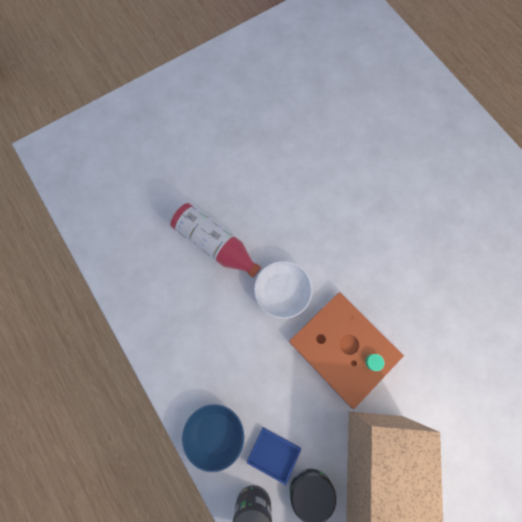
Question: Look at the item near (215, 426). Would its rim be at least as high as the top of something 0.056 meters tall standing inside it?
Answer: no

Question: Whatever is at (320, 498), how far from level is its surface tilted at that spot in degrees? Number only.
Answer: 0

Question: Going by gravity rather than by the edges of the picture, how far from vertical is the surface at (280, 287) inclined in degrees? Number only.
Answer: 90

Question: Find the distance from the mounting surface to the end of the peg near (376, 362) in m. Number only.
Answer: 0.020

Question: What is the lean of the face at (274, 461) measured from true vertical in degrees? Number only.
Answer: 90

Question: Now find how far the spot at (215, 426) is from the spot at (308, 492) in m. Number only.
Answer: 0.208

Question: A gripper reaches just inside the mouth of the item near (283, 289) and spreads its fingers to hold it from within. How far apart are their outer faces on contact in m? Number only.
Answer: 0.114

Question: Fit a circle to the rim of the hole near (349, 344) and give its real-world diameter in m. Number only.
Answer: 0.040

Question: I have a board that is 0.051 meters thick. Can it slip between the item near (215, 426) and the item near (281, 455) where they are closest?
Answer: no

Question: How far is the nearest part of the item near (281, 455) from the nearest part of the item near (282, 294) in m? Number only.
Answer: 0.214

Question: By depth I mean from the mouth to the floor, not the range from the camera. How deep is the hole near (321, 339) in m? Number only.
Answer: 0.020

